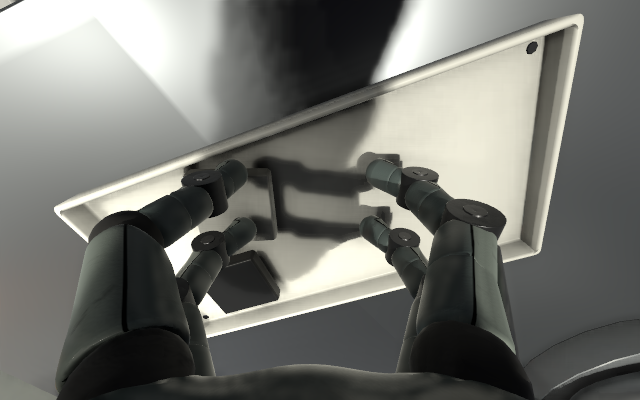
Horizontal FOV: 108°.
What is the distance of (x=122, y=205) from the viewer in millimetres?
154

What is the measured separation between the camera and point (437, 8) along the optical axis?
11.2 centimetres

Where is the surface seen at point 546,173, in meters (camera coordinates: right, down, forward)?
(0.136, -0.016, 0.140)

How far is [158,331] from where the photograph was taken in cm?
4.4

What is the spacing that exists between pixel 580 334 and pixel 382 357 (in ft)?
0.725

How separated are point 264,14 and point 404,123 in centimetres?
9.0

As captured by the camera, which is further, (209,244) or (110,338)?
(209,244)

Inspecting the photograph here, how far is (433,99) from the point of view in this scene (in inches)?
5.06

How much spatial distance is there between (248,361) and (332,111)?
0.283 metres

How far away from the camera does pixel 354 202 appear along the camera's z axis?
0.160 m

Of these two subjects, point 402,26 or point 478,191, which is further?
point 478,191

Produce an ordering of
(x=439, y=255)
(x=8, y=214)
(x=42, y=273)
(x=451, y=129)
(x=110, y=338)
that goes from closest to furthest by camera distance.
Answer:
(x=110, y=338) < (x=439, y=255) < (x=451, y=129) < (x=8, y=214) < (x=42, y=273)

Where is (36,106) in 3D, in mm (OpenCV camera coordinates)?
(-153, -50, 126)

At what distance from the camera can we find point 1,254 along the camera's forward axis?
17.4 centimetres

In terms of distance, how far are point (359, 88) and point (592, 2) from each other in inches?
4.60

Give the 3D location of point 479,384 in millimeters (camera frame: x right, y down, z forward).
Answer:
(23, 27, 34)

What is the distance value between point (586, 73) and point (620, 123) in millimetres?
47

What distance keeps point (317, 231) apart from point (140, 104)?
0.425 ft

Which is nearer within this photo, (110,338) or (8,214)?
(110,338)

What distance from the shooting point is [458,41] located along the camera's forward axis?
0.391ft

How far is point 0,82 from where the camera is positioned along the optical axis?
12.0 centimetres

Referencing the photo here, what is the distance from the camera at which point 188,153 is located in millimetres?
137

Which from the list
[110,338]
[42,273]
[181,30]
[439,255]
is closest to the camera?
[110,338]
